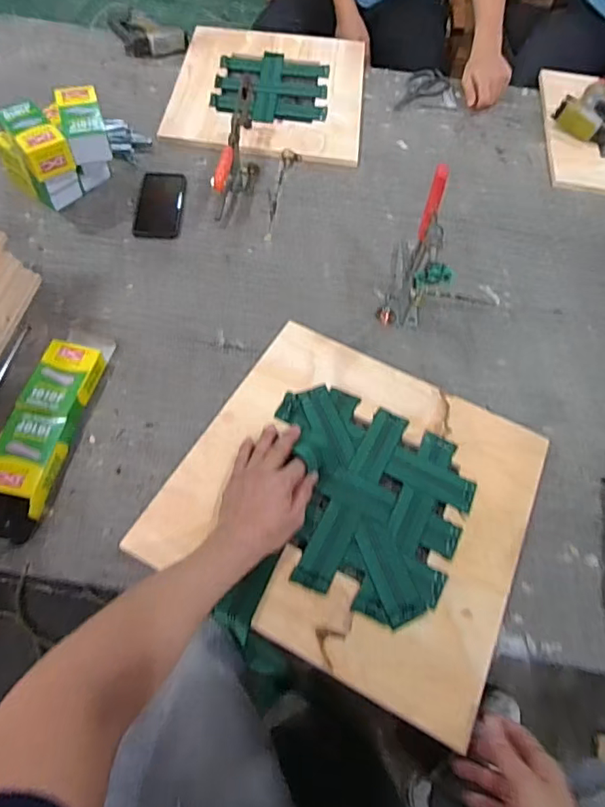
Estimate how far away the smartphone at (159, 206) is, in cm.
91.1
